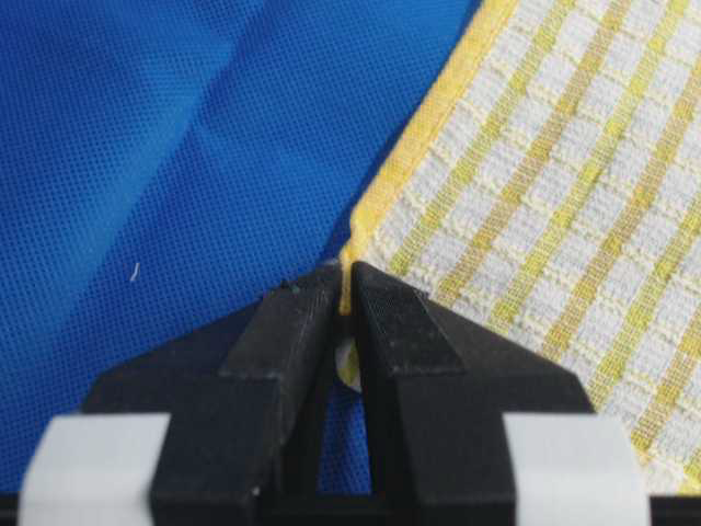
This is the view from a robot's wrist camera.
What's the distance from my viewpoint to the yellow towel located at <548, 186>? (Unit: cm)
Around 16.9 cm.
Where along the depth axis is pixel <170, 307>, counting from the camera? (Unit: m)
Around 0.148 m.
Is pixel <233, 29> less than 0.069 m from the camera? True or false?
False.
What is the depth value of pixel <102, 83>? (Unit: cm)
Around 15.7 cm.
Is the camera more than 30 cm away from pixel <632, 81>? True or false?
False.
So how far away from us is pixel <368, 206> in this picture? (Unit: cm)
Around 16.8 cm.
